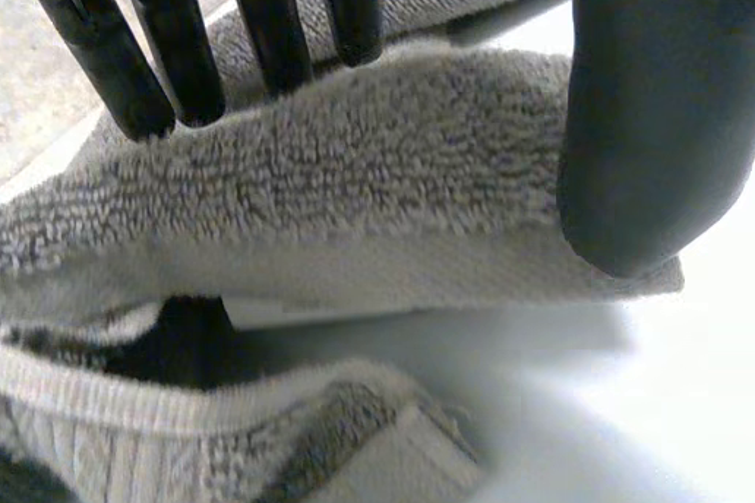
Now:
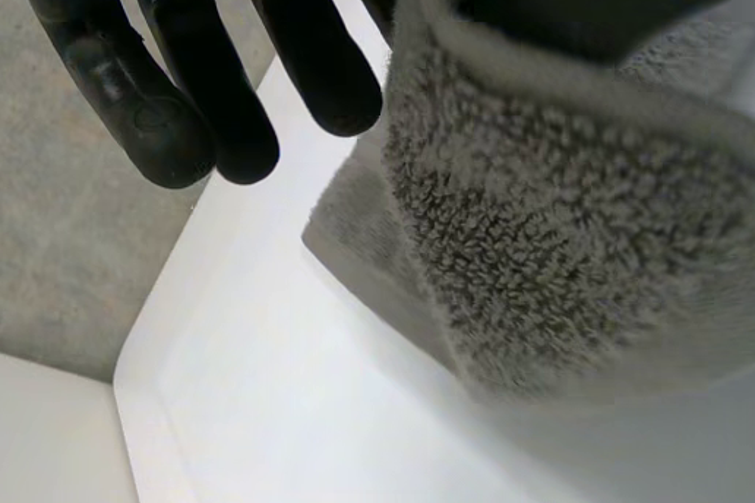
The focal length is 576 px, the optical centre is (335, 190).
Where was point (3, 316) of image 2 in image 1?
out of view
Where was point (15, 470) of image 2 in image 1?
out of view
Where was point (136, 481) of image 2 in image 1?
out of view
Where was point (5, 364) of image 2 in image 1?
out of view
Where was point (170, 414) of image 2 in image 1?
out of view
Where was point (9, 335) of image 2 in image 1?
out of view
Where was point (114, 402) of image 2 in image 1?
out of view
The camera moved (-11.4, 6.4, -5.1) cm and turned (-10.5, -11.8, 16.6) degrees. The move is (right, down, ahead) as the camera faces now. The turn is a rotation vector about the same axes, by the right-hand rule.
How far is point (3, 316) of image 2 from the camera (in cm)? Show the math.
Match in image 1: out of view, so can't triangulate
Depth by eye ≈ 62.0 cm
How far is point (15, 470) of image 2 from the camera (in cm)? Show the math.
Match in image 1: out of view, so can't triangulate
Depth by eye ≈ 45.3 cm
